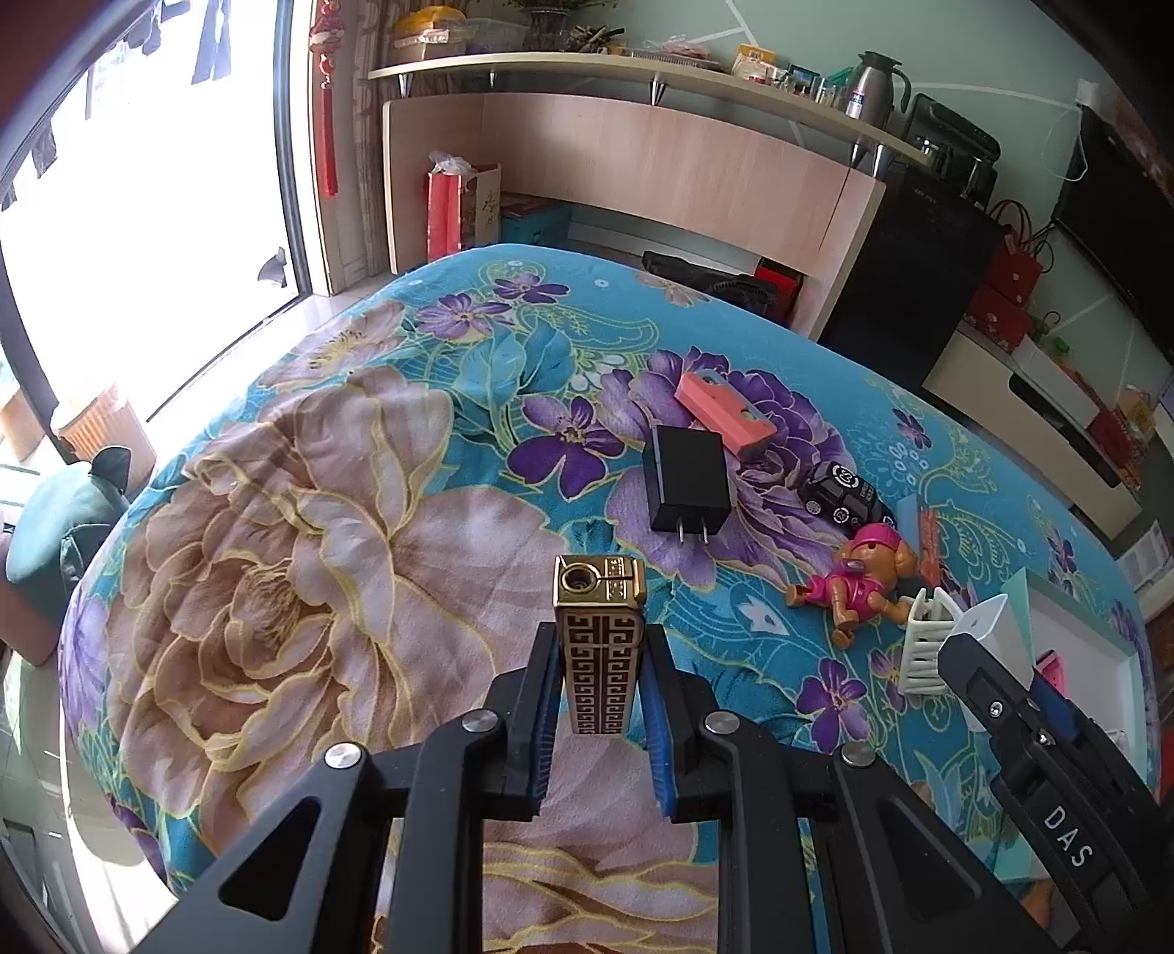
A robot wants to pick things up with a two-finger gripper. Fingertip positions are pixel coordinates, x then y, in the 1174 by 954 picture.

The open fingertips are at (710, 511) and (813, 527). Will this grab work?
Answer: No

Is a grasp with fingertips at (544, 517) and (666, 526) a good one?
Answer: No

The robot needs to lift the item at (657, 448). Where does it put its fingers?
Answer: [[628, 484], [734, 496]]

